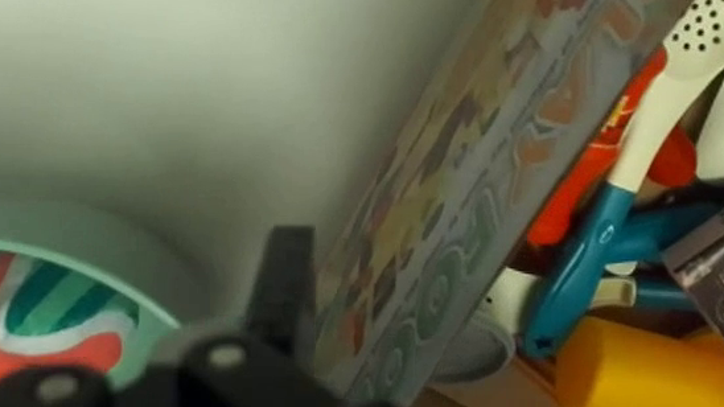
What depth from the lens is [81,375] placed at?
113 mm

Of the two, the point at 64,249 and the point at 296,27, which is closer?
the point at 64,249

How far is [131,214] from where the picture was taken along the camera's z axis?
0.394 metres

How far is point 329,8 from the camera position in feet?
1.126

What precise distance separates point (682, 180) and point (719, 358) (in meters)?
0.066

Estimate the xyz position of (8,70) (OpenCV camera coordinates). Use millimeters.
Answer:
(-132, -50, 364)

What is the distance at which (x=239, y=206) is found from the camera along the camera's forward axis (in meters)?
0.389

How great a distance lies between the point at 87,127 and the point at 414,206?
0.166 metres

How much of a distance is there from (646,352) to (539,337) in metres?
0.039

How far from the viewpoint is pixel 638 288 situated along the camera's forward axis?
1.171 feet

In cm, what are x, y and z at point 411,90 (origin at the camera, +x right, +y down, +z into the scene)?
(1.9, -4.2, 35.9)

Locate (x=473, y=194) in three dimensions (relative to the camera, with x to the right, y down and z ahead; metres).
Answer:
(0.025, -0.002, 0.219)

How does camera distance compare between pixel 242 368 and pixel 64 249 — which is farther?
pixel 64 249

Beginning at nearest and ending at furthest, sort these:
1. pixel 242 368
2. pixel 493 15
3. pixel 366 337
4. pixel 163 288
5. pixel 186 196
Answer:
pixel 242 368, pixel 366 337, pixel 493 15, pixel 163 288, pixel 186 196

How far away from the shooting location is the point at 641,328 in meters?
0.366

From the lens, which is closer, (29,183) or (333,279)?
(333,279)

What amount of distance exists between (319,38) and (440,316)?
0.555 ft

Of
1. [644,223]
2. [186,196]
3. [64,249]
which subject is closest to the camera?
[64,249]

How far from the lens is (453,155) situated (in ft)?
0.814

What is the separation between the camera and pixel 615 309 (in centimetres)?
36.5

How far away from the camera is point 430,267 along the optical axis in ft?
0.742

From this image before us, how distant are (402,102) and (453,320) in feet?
0.578

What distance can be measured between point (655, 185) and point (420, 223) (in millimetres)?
131
